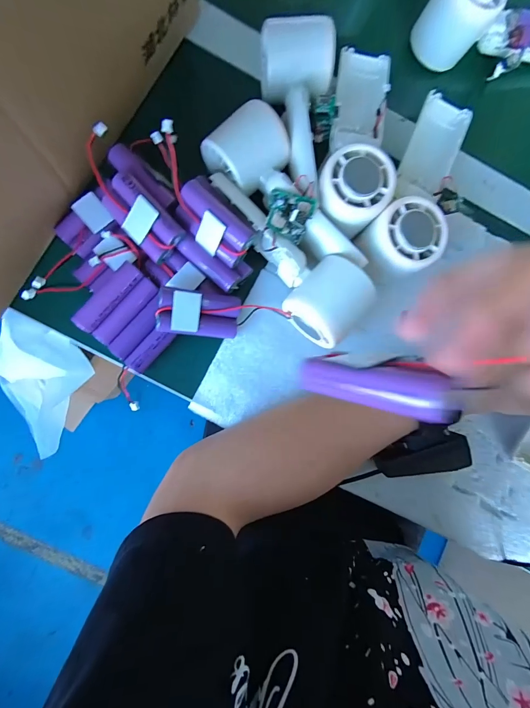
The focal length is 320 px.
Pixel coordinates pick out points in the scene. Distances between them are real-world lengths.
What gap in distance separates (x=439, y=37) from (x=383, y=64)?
0.07m

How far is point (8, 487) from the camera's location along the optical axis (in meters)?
0.92

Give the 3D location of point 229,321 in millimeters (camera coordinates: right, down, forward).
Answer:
(-31, -28, 279)

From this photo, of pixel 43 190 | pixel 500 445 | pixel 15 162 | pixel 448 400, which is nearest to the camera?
pixel 448 400

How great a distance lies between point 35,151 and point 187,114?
19.9cm

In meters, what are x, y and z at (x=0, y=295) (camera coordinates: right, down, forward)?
(-0.213, -0.046, 0.254)

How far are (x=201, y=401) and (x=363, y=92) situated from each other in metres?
0.31

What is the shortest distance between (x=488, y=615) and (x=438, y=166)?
351 mm

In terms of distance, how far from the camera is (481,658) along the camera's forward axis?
209 millimetres

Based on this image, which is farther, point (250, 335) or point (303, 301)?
point (250, 335)

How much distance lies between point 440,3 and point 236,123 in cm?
22.1

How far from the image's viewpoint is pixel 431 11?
0.31m

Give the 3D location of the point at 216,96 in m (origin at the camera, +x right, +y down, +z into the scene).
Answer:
(-0.053, -0.274, 0.350)

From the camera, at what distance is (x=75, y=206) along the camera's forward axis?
26.9 cm

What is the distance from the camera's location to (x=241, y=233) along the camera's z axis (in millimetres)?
250

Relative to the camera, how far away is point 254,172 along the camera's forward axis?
0.885 ft

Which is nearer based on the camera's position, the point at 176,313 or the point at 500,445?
the point at 176,313

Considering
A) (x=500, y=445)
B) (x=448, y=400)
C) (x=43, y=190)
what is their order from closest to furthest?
(x=448, y=400), (x=43, y=190), (x=500, y=445)

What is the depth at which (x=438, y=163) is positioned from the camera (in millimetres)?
291

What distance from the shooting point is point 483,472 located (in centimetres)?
30.4

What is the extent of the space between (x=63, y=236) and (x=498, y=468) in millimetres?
442

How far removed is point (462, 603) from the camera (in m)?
0.24
